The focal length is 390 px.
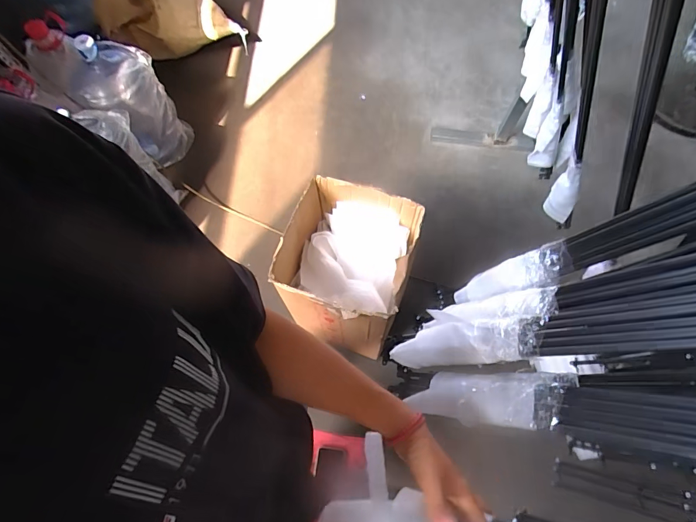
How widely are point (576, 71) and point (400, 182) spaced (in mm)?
804

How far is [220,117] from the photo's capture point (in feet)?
5.355

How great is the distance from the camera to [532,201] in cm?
150.9

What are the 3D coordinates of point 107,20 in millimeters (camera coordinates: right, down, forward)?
(-955, -954, 1549)

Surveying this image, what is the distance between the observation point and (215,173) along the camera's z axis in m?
1.609

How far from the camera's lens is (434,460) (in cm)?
38.7

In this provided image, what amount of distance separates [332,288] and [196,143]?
0.998 metres

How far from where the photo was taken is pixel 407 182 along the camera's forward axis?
162.7 centimetres

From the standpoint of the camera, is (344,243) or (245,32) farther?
(245,32)

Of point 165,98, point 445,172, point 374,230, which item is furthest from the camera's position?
point 445,172

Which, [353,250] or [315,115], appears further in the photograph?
[315,115]

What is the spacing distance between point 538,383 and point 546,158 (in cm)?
74.0

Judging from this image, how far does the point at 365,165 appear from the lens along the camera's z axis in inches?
63.62

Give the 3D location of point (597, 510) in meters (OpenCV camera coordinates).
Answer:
(0.458, 0.458, 0.717)

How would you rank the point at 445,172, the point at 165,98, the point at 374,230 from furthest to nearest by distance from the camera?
1. the point at 445,172
2. the point at 165,98
3. the point at 374,230

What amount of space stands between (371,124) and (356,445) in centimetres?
124.0

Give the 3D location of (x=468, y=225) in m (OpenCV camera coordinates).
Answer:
(0.509, -0.152, 1.647)

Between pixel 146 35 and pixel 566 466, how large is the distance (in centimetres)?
205.5

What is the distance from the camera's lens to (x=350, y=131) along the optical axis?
158.4cm

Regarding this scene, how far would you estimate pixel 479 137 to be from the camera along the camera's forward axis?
61.60 inches

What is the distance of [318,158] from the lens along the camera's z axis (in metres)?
1.641

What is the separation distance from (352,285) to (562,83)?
0.678 meters
